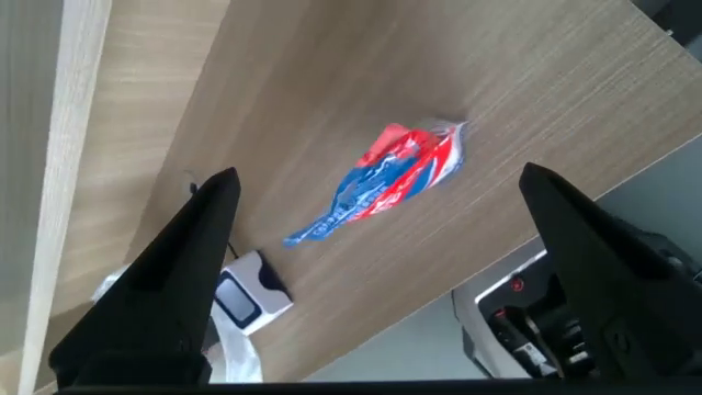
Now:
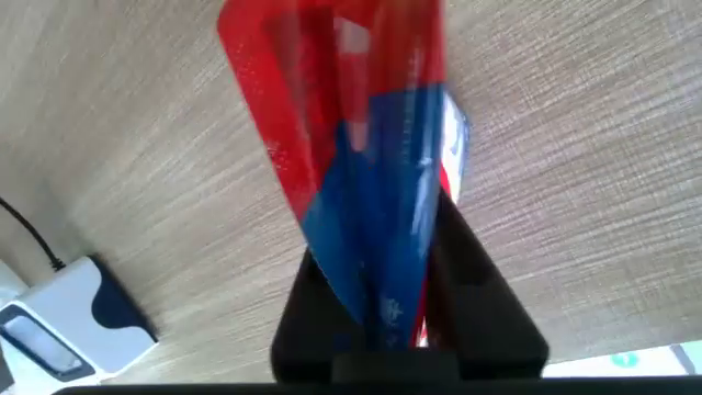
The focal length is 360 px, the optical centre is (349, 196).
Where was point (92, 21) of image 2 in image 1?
[261, 125]
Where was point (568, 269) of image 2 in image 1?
[487, 190]
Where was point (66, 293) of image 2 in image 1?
[246, 267]
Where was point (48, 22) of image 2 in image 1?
[241, 130]
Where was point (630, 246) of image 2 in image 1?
[508, 170]
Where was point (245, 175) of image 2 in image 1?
[333, 181]
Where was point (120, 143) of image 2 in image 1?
[272, 181]
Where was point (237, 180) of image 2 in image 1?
[329, 185]
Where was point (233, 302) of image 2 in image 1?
[333, 260]
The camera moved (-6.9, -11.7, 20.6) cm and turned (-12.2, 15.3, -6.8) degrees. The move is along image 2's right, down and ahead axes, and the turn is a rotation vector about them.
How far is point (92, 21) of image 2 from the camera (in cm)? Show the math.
Match in image 1: (261, 125)
Lens distortion: small
Without the rotation = (261, 125) rotated by (12.2, -15.3, 6.8) degrees = (154, 8)
Shift in x = 154 - 92 = 62 px
Pixels from centre = 154 - 349 = -195 px
Depth = (focal length * move right - pixels from centre * move ahead) / shift = (360 * (-6.9) - (-195) * 20.6) / 62 = (-2484 - (-4017)) / 62 = 1533 / 62 = 24.7 cm
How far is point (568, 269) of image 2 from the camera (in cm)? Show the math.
Match in image 1: (487, 190)
Lens distortion: small
Without the rotation = (487, 190) rotated by (12.2, -15.3, 6.8) degrees = (391, 125)
Shift in x = 391 - 568 = -177 px
Pixels from centre = 391 - 349 = 42 px
Depth = (focal length * move right - pixels from centre * move ahead) / shift = (360 * (-6.9) - 42 * 20.6) / (-177) = (-2484 - 865.2) / (-177) = -3349.2 / (-177) = 18.9 cm
